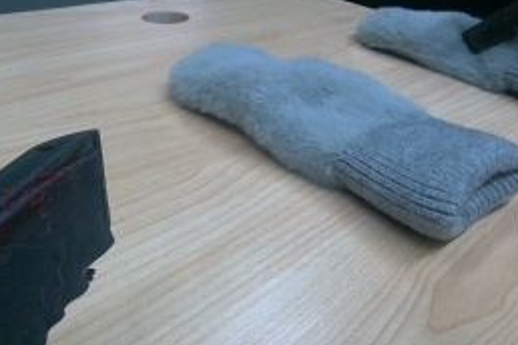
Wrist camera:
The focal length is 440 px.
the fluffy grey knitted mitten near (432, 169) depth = 18.7 cm
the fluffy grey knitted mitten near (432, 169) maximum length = 20.8 cm
